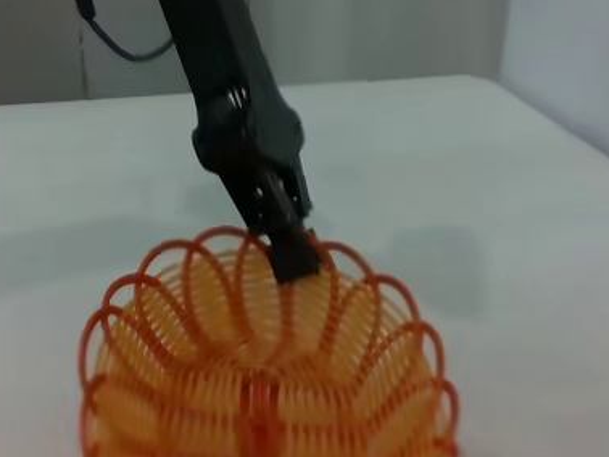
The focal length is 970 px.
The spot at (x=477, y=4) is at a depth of 991mm.
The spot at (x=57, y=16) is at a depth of 1649mm.
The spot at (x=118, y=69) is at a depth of 1708mm.
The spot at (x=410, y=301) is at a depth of 534mm.
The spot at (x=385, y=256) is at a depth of 590mm.
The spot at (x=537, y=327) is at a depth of 532mm.
